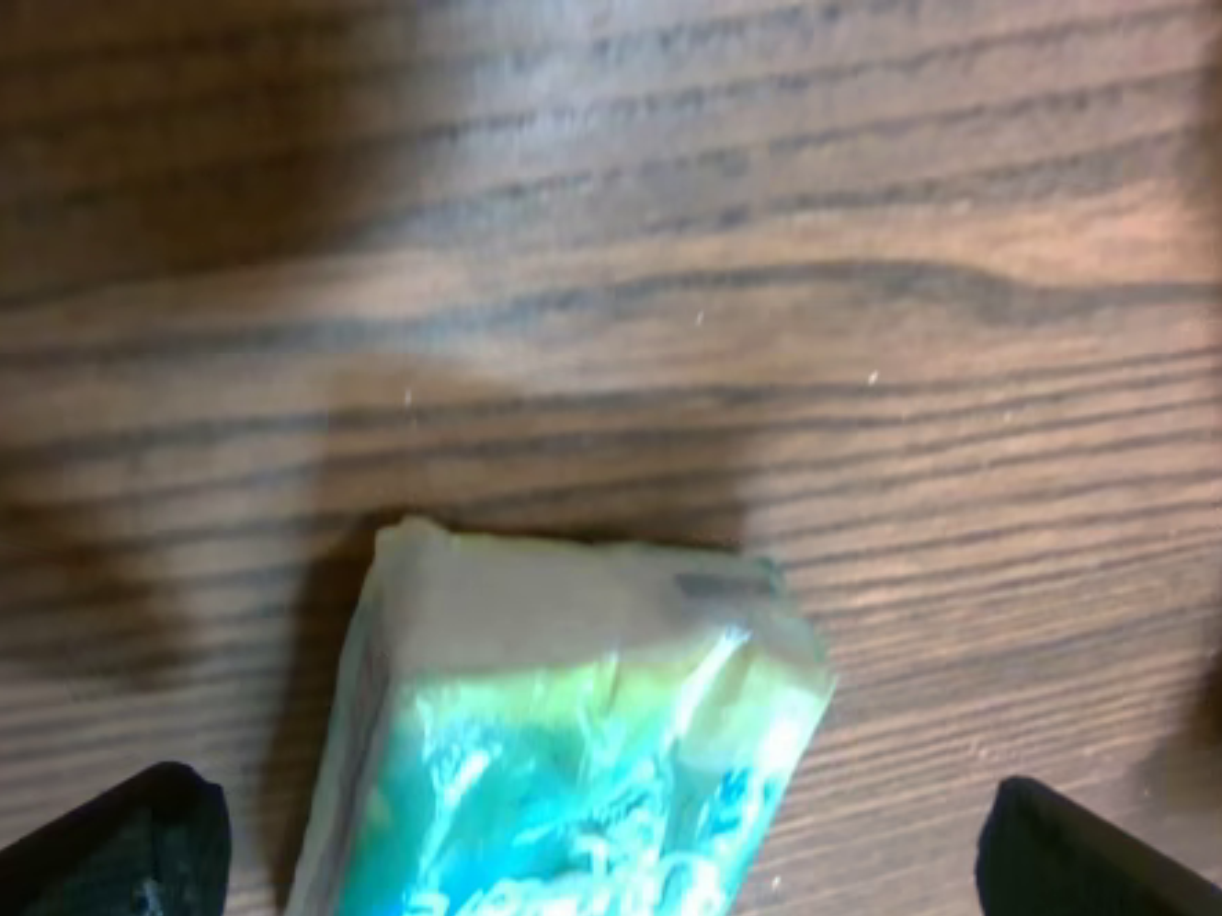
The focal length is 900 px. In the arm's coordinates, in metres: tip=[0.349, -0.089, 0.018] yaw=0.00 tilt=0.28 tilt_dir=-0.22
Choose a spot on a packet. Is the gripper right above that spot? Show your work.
Packet: at (583, 688)
Spot straight below the gripper: (586, 816)
Offset right in the image ≈ 0.000 m
Offset up in the image ≈ 0.018 m
Image right, in the arm's axes = (cos(yaw), sin(yaw)) = (cos(0.00), sin(0.00)) = (1.000, 0.000)
Image up, in the arm's axes = (-sin(yaw), cos(yaw)) = (0.000, 1.000)
Move = offset right · image right + offset up · image up = 0.000 · (1.000, 0.000) + 0.018 · (0.000, 1.000) = (0.000, 0.018) m
New position = tip + move = (0.349, -0.089) + (0.000, 0.018) = (0.349, -0.071) m
Length of the move = √(0.000² + 0.018²) = 0.018 m
Lined up (within 0.02 m)? 0.018 < 0.02, so yes
